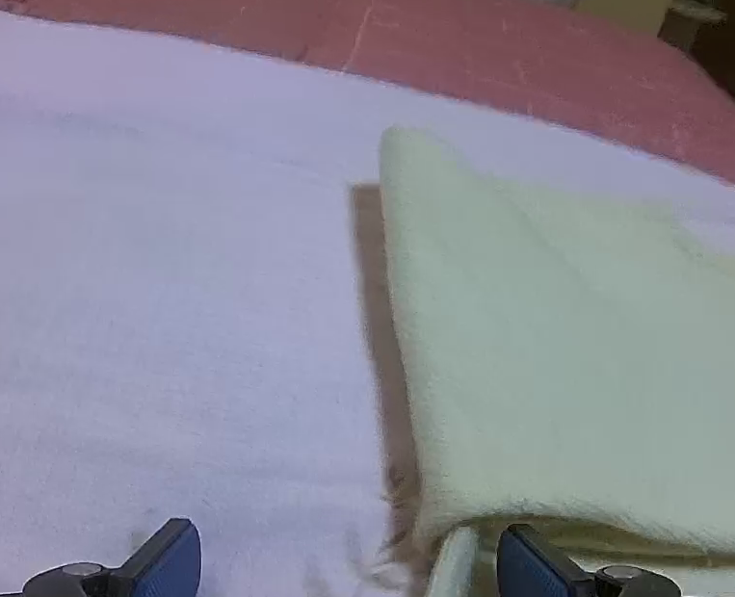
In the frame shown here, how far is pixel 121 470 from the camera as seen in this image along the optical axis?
0.146m

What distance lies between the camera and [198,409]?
0.163 m

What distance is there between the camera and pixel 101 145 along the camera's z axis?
0.240 m

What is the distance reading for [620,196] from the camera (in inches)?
11.88

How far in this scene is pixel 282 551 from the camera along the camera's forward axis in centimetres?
14.0

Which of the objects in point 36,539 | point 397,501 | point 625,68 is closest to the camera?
point 36,539

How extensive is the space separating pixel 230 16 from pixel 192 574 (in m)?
1.378

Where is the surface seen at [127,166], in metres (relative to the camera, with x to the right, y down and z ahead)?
(-0.081, -0.046, 0.233)

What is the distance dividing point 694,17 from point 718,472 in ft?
9.878

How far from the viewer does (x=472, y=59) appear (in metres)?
1.276

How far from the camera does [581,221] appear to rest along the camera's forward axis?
0.882ft

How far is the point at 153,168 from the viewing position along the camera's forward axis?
9.24 inches

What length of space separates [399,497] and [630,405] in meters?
0.065

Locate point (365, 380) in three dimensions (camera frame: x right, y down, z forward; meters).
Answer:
(0.000, 0.021, 0.180)

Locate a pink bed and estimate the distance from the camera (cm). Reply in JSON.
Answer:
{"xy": [446, 16], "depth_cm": 148.2}

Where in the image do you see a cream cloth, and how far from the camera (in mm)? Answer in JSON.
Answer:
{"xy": [687, 373], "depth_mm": 195}

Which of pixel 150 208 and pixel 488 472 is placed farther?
pixel 150 208

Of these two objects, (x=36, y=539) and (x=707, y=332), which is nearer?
(x=36, y=539)

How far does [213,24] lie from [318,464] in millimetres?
1287
